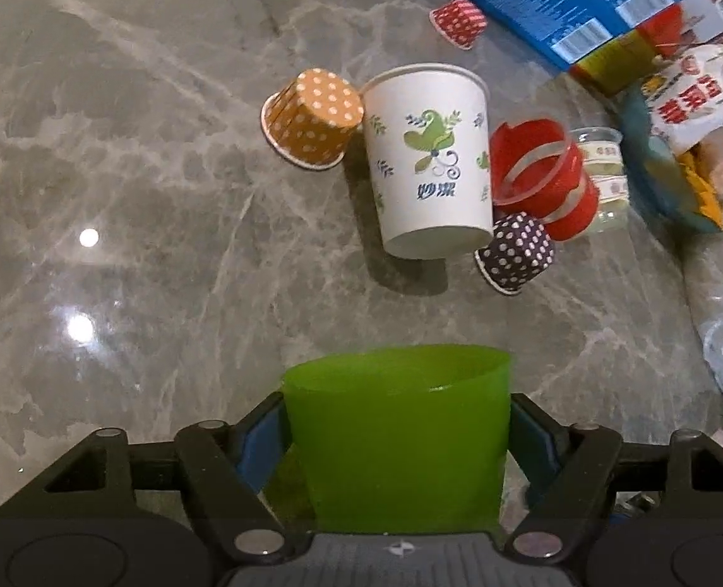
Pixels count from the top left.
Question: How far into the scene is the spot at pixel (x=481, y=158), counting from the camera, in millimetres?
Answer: 208 mm from the camera.

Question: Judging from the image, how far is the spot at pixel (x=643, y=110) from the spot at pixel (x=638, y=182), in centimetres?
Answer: My estimate is 10.3 cm.

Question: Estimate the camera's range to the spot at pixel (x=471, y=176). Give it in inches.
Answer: Approximately 7.9 in.

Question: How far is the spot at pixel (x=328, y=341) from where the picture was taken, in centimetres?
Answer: Roughly 19.8 cm.

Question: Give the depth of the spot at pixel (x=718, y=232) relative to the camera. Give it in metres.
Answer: It's roughly 0.508 m from the lens.

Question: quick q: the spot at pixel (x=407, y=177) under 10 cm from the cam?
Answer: No.

